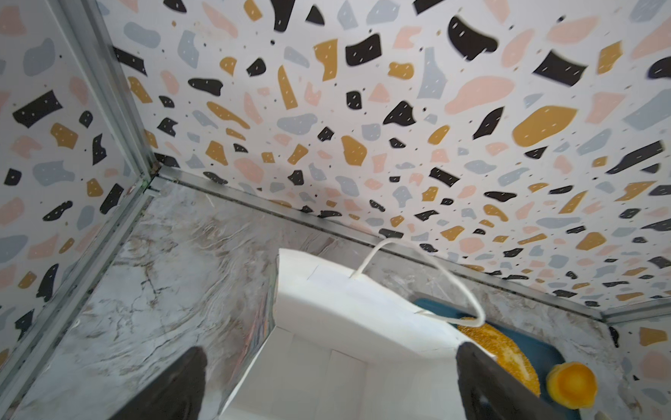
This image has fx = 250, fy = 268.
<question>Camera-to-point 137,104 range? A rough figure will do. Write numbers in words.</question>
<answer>Forty-one centimetres</answer>
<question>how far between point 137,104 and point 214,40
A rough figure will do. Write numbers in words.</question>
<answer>Twenty centimetres</answer>
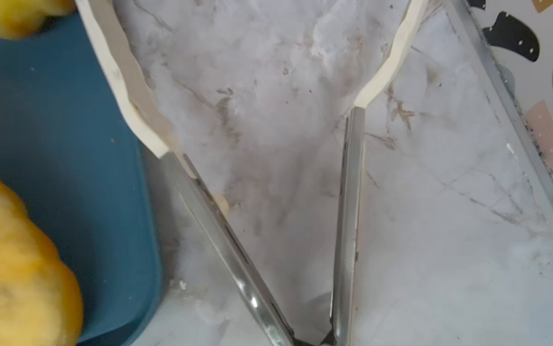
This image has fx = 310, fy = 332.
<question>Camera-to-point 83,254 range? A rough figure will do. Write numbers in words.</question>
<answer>Sixteen centimetres</answer>
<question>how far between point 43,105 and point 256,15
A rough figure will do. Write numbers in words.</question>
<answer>Thirteen centimetres</answer>
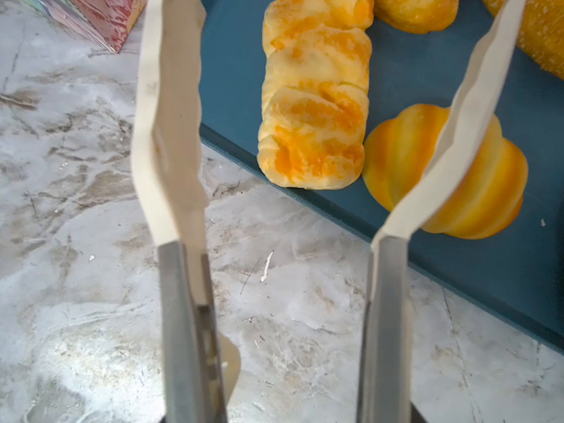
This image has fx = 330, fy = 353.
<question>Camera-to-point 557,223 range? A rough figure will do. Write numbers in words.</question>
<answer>Twenty centimetres</answer>
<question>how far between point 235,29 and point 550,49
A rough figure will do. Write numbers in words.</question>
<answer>Nineteen centimetres</answer>
